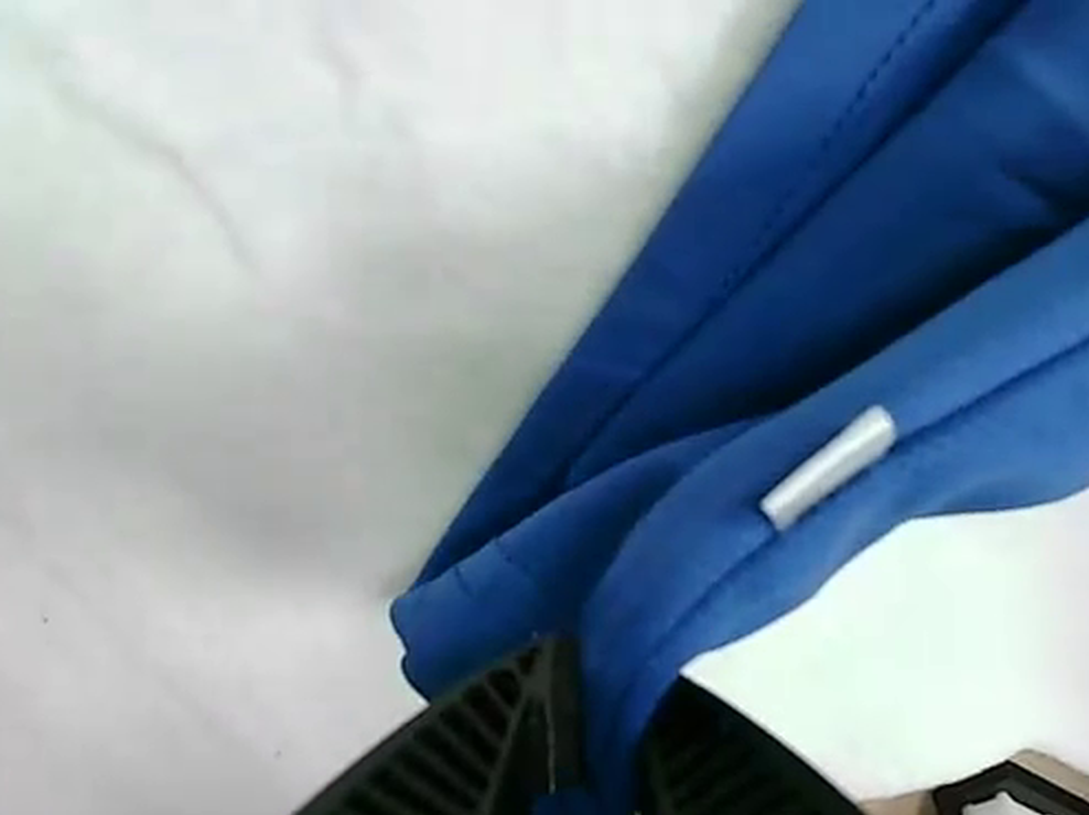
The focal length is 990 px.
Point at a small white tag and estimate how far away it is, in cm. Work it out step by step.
Position in the image: (829, 468)
Endpoints: (770, 521), (892, 417)
Apparent span = √((892 − 770)² + (521 − 417)²) = 160 px
True span ≈ 1.9 cm
Distance = focal length × true span ÷ apparent span = 990 × 1.9 ÷ 160 = 11.8 cm
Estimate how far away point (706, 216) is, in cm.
14.0
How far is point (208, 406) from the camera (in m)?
0.154
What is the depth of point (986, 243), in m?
0.139
